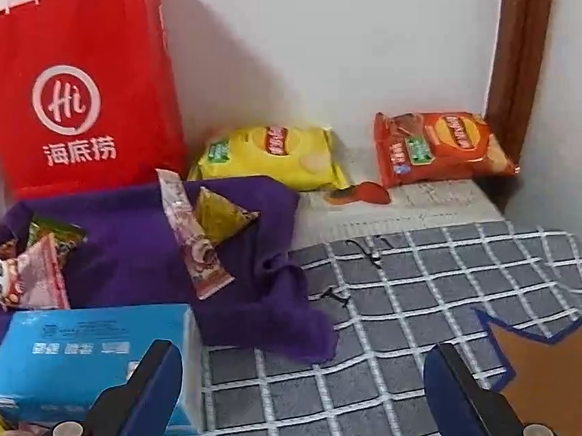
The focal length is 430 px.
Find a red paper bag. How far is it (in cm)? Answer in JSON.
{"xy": [81, 101], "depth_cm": 40.0}
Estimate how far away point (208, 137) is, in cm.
54.0
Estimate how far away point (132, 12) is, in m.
0.346
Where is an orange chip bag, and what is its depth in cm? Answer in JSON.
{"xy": [440, 149], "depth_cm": 53.1}
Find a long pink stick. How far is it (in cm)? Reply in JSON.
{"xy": [195, 245], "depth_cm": 37.2}
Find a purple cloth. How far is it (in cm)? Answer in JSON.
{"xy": [130, 252], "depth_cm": 42.2}
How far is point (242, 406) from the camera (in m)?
0.291
